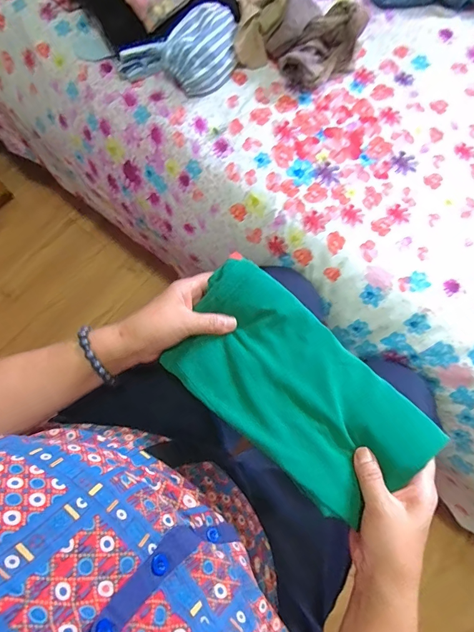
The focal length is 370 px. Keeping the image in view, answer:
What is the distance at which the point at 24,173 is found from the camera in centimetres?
115.0

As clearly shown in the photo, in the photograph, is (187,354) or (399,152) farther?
(399,152)

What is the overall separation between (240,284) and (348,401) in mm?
161

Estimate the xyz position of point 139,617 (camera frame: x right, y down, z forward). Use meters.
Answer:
(-0.061, 0.192, 0.219)

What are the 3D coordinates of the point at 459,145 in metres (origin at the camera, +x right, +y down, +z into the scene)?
(0.327, -0.244, 0.569)

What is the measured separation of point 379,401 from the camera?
358mm

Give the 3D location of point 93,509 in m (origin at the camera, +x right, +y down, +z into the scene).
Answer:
(-0.101, 0.139, 0.249)

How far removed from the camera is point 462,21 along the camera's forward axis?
24.59 inches

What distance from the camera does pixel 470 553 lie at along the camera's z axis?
0.821m

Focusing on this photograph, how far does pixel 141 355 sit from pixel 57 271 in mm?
786

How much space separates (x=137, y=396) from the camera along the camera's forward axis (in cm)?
45.3

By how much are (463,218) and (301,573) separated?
0.509 metres

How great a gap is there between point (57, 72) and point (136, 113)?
18.5 cm

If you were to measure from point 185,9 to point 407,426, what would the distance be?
0.653 metres

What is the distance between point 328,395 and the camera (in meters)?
0.369

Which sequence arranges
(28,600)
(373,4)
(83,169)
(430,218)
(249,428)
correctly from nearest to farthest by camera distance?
(28,600) → (249,428) → (430,218) → (373,4) → (83,169)

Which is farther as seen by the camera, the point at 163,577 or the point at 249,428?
the point at 249,428

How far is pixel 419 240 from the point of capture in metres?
0.531

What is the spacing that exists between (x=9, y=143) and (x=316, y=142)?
843mm

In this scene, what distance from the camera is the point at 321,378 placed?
376mm

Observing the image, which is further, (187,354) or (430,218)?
(430,218)

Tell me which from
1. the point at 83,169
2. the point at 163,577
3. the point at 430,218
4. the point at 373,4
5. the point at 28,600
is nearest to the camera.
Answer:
the point at 28,600

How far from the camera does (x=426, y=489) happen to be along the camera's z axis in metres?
0.319
